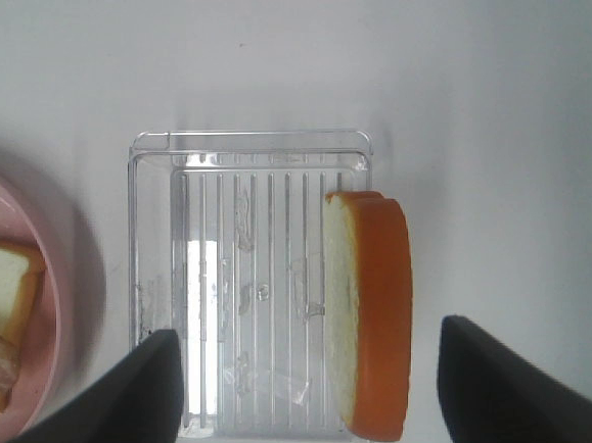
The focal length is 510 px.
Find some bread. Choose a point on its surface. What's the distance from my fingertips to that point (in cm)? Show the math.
Where the fingertips would meet: at (302, 359), depth ≈ 12.0 cm
Bread: at (365, 229), depth ≈ 18.9 cm
Forward = object depth − fingertip depth = 18.9 − 12.0 = 6.9 cm
Right of the fingertips ≈ 2.4 cm
Down from the fingertips ≈ -3.0 cm
Total distance = √(forward² + right² + down²) = √(6.9² + 2.4² + (-3.0)²) = 7.9 cm
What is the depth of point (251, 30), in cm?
31.3
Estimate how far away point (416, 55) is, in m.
0.306
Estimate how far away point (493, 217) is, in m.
0.306
